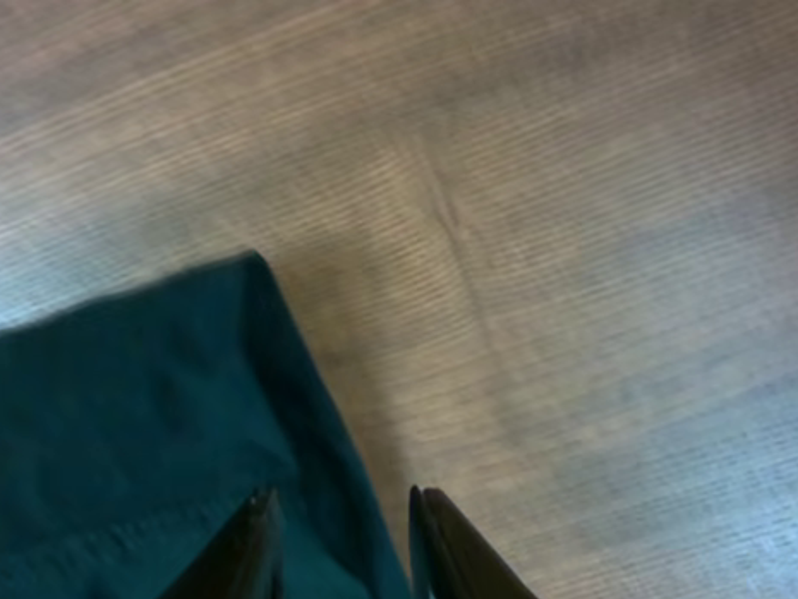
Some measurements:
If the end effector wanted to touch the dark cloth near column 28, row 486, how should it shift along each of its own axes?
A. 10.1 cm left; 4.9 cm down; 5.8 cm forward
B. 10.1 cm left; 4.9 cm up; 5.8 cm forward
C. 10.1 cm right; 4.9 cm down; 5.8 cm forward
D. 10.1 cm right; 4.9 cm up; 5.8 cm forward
A
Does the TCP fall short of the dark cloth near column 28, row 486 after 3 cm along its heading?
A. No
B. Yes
B
